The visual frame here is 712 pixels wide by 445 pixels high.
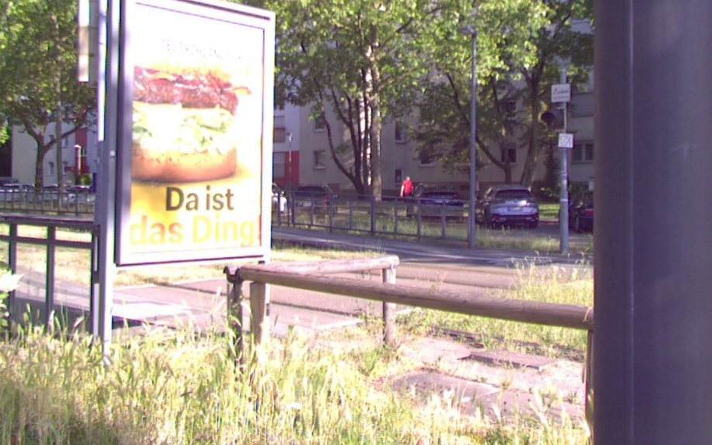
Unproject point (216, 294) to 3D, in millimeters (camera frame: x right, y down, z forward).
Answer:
(-1789, 887, 10054)

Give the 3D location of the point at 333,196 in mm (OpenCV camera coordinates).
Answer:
(-570, -636, 19251)

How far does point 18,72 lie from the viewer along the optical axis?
3699 cm

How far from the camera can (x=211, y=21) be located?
5794mm

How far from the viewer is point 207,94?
584 cm

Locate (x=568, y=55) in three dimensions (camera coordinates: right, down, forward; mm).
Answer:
(10499, -8002, 37744)

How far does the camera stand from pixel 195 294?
9819 mm

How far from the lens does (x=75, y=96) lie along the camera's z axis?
153ft

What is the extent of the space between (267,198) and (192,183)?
72 cm

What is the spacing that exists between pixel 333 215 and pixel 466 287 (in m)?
9.18

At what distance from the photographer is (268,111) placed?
6.24m

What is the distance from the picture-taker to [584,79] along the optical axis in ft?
126

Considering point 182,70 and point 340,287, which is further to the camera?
point 340,287

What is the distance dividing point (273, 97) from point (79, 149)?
7642 centimetres

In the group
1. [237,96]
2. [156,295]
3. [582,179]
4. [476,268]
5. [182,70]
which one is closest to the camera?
[182,70]

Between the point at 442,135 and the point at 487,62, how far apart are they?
12264 millimetres

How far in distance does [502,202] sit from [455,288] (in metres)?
15.9

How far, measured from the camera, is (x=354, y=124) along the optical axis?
50928 mm

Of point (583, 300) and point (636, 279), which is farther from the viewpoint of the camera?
point (636, 279)

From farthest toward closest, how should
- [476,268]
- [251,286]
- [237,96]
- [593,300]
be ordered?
1. [476,268]
2. [251,286]
3. [593,300]
4. [237,96]

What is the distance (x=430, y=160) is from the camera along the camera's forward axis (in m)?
47.0

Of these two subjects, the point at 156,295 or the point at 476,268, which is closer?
the point at 156,295

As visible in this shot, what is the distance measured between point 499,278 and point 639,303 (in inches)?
134
